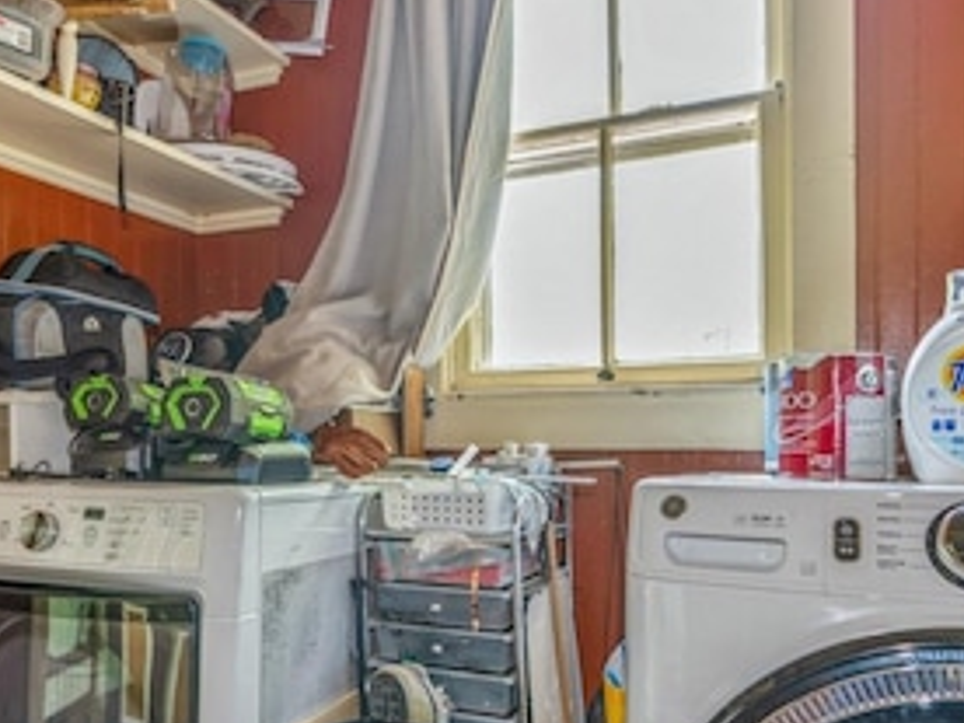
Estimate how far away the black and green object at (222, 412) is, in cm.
135.0
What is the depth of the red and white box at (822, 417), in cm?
114.3
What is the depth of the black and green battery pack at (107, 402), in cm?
139.7
